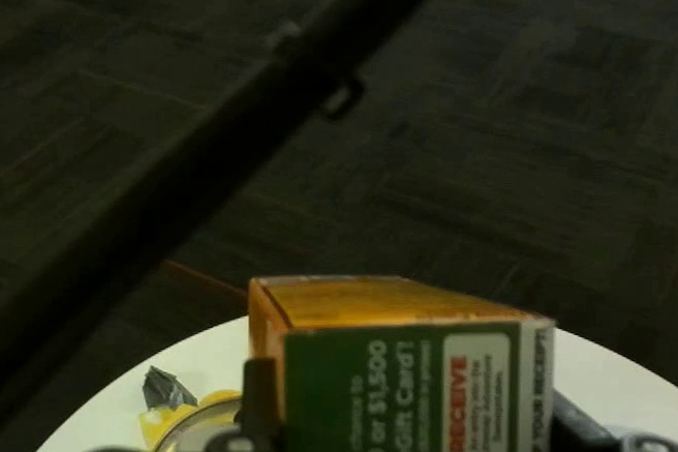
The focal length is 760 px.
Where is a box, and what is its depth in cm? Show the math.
Position in the image: (393, 387)
Edge pixels: (276, 419), (547, 428)
Size in pixels = sqrt((547 - 276)**2 + (428 - 419)**2) = 271 px
Real size ~ 4.9 cm
Depth = focal length * real size / size in pixels = 760 * 4.9 / 271 = 13.7 cm
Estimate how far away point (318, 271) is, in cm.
182.8
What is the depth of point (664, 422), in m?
0.570
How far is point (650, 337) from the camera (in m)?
1.590
